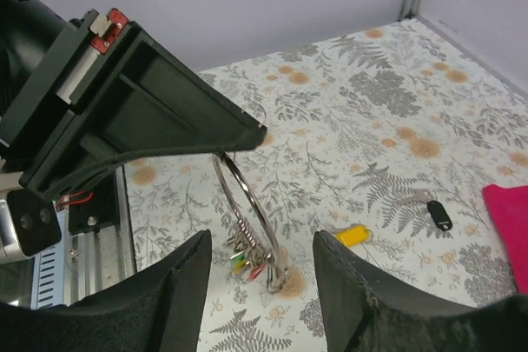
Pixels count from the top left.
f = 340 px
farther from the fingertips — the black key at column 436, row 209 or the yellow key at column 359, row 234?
the black key
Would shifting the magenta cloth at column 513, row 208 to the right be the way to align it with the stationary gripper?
no
